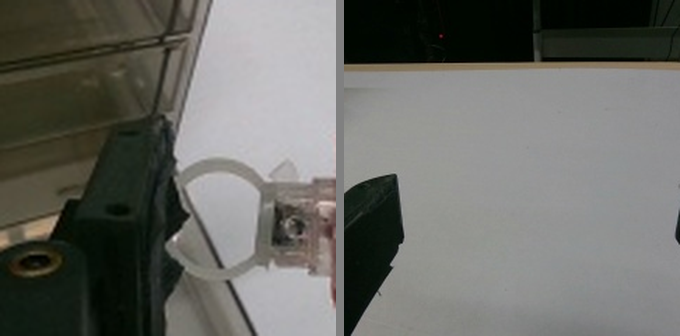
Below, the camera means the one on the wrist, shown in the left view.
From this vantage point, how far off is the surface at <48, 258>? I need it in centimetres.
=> The surface at <48, 258> lies at roughly 7.6 centimetres from the camera.
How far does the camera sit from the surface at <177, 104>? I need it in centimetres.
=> The distance from the camera to the surface at <177, 104> is 19.0 centimetres.
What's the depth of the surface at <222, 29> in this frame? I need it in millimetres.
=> From where the picture was taken, the surface at <222, 29> is about 276 millimetres away.
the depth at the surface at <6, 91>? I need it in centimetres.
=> Along the camera's viewing axis, the surface at <6, 91> is 15.7 centimetres out.
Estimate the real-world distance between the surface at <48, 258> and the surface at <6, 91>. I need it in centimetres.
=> The straight-line distance between the surface at <48, 258> and the surface at <6, 91> is 9.0 centimetres.
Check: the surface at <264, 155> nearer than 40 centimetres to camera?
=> Yes.
